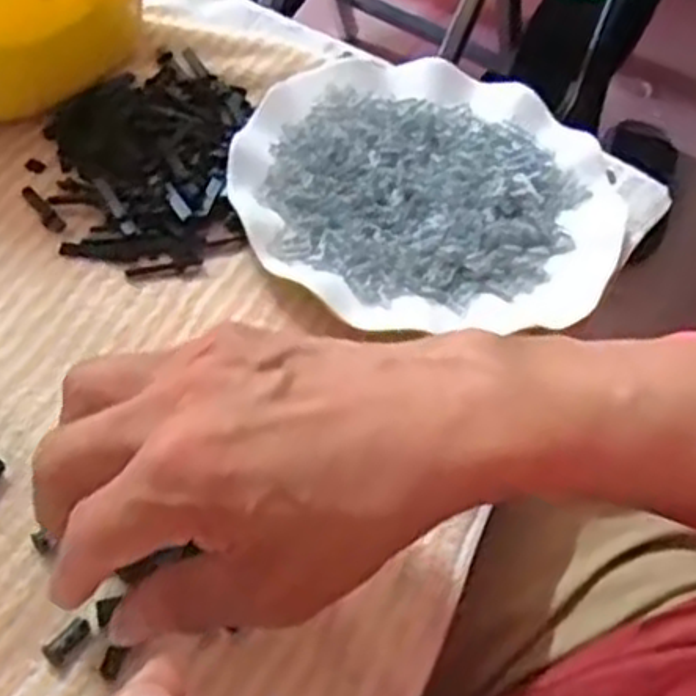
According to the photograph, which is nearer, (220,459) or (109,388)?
(220,459)

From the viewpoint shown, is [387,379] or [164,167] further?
[164,167]

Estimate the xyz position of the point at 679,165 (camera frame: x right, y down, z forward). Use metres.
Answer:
(0.416, -0.230, 1.281)

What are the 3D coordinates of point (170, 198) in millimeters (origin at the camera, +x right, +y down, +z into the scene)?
(-82, -69, 459)

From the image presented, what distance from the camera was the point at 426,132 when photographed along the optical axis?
1.642 ft

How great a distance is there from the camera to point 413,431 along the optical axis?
30.2 cm

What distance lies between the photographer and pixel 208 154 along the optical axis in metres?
0.473

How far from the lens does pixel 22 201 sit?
468 millimetres

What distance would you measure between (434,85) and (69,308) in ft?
0.731

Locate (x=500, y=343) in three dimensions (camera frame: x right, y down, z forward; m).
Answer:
(0.048, -0.002, 0.324)

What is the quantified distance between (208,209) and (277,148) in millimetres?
47

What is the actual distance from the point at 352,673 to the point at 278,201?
211 millimetres

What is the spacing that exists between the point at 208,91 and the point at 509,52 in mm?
751

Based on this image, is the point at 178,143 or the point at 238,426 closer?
the point at 238,426

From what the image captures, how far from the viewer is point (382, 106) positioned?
0.508m

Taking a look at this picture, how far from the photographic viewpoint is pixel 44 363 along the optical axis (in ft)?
1.352

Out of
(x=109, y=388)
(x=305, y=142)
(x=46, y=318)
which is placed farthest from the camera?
(x=305, y=142)

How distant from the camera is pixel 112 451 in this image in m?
0.303

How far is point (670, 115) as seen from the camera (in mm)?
1426

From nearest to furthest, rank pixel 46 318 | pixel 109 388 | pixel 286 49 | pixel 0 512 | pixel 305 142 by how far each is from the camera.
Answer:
1. pixel 109 388
2. pixel 0 512
3. pixel 46 318
4. pixel 305 142
5. pixel 286 49

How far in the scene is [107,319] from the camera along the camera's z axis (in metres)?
0.433

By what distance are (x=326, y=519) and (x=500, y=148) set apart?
0.885 feet

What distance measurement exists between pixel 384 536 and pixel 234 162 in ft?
0.752
